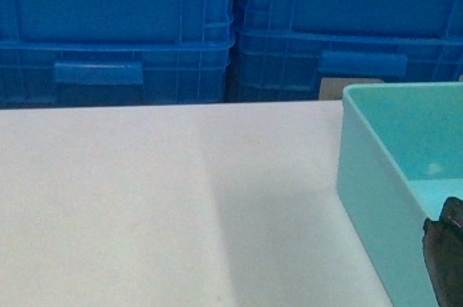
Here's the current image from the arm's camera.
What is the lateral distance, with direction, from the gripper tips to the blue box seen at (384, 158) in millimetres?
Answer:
Right: 137 millimetres
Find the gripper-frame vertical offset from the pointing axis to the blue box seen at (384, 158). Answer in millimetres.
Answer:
Down: 153 millimetres
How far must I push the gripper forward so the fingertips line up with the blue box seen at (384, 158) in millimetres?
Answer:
Roughly 213 millimetres
